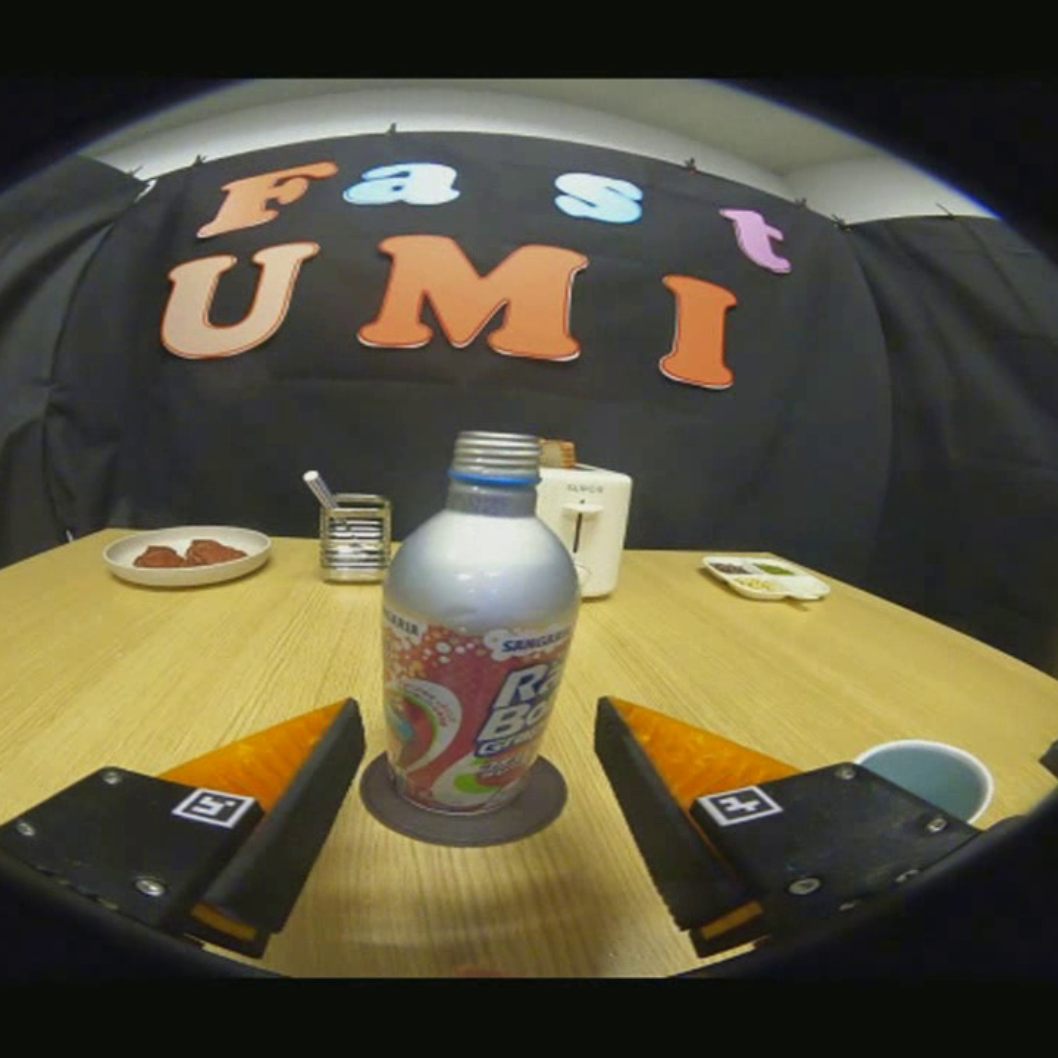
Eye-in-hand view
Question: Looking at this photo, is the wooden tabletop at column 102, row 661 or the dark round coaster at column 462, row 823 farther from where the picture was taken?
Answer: the wooden tabletop

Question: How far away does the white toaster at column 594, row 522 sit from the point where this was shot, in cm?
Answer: around 46.8 centimeters

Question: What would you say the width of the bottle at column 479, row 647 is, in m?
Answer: around 0.061 meters

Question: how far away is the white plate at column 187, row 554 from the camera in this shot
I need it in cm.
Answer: around 50.3 centimeters

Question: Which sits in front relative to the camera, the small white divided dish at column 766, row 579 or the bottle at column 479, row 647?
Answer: the bottle

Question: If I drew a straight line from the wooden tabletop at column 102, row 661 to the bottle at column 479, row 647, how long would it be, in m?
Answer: around 0.296 meters

